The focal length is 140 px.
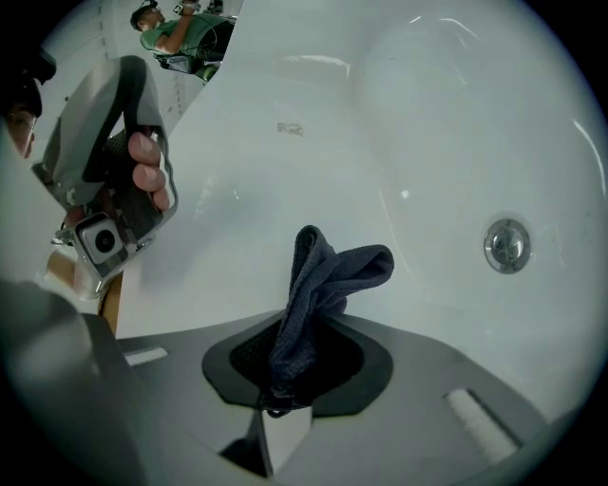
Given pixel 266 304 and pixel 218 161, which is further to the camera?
pixel 218 161

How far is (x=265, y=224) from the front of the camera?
187 mm

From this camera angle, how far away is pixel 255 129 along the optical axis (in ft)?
0.79

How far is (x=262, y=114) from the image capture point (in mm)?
258

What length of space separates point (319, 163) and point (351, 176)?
0.06 meters

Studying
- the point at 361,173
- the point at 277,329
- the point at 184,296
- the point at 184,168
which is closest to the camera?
the point at 277,329

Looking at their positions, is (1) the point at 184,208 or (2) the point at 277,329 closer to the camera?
(2) the point at 277,329

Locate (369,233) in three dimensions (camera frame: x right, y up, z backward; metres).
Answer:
(0.099, 0.011, -0.204)

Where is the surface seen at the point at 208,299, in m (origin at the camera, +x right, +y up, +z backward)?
(-0.110, -0.068, -0.143)

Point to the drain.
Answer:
(507, 245)

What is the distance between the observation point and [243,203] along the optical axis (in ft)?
0.63

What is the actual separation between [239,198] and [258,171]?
0.06m

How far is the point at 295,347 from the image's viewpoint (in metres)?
0.08

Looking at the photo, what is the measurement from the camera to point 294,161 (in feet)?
0.76

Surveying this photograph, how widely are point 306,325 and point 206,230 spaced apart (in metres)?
0.17

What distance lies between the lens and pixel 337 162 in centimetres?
25.0

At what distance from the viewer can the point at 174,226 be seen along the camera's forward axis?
16.2 centimetres

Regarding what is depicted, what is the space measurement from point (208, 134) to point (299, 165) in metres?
0.19
